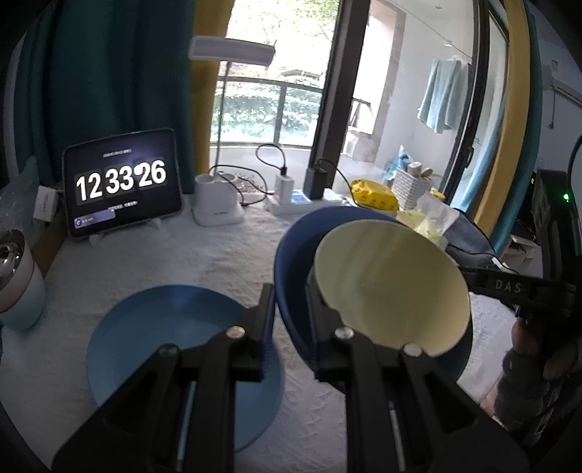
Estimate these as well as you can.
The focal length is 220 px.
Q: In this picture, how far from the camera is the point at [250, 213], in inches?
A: about 18.4 in
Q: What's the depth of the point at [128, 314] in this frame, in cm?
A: about 19.1 cm
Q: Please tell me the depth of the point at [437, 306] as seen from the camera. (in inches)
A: about 5.6 in
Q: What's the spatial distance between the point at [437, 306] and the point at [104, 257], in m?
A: about 0.445 m
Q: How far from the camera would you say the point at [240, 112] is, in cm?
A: about 173.6 cm
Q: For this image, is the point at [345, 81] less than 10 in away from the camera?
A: no
